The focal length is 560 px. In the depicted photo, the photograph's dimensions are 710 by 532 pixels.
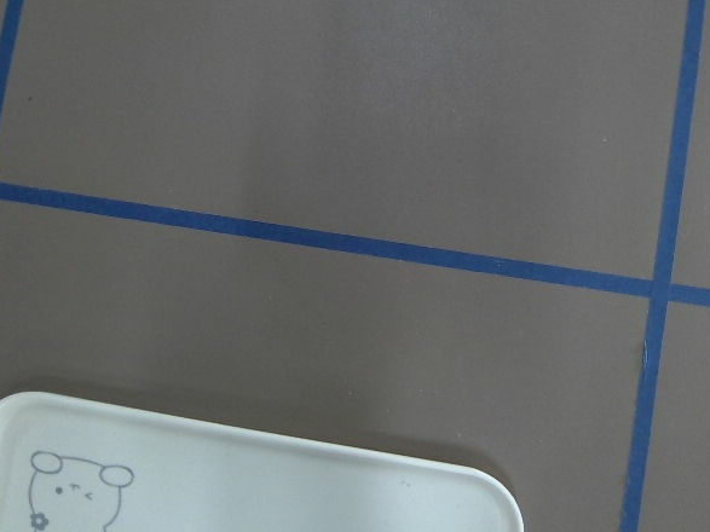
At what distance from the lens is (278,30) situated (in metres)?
0.333

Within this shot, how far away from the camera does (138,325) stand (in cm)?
32.9

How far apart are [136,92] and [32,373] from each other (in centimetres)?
17.7

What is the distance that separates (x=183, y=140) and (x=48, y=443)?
0.192 meters

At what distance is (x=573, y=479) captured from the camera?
32.1 centimetres

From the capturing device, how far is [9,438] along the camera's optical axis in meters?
0.323

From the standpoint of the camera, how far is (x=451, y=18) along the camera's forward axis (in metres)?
0.330

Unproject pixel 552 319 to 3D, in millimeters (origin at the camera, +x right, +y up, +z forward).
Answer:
(115, -31, 324)

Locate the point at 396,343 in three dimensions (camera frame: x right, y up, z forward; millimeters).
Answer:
(24, -46, 326)

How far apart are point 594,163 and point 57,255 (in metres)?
0.322

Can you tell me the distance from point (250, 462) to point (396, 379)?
96 millimetres

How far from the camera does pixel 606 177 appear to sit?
0.325 meters

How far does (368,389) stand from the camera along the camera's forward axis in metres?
0.325

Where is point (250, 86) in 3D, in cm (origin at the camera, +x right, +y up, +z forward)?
(-6.2, 10.7, 33.2)

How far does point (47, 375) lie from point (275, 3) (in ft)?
0.850

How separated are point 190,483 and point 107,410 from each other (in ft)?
0.208

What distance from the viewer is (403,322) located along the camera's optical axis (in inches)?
12.84

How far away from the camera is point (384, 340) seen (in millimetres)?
326
